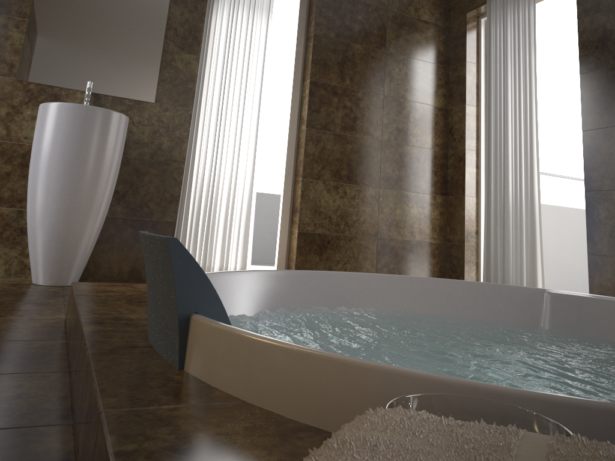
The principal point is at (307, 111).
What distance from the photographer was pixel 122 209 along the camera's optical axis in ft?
10.0

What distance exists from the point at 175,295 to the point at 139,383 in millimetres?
143

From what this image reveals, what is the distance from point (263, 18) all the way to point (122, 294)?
7.87 feet

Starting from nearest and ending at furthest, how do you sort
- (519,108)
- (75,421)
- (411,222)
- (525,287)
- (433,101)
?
(75,421) → (525,287) → (519,108) → (411,222) → (433,101)

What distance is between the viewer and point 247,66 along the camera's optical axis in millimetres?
3517

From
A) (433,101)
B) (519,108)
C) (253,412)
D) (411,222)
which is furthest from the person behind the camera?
(433,101)

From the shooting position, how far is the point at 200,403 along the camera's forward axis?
0.69 m

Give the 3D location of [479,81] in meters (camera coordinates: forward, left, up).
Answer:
(4.17, -1.38, 0.24)

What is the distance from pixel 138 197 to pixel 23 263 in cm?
68

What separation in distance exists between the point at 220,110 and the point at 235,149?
0.27m

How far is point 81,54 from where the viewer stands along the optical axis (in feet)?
10.2

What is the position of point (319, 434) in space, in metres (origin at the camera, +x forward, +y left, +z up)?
(0.62, -0.01, -0.39)

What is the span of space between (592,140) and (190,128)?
2435mm

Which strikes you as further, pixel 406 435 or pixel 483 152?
pixel 483 152

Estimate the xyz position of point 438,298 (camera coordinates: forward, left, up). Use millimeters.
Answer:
(2123, -534, -767)

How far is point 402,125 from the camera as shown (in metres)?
4.03

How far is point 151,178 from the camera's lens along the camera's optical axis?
3154 mm

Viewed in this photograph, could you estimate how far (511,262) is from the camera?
11.1 feet

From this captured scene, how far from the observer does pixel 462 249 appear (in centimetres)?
385

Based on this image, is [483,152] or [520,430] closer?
[520,430]

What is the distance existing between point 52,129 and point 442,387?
2491 mm

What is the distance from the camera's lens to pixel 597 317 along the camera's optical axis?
1845mm

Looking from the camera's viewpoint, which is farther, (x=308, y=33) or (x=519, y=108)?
(x=308, y=33)
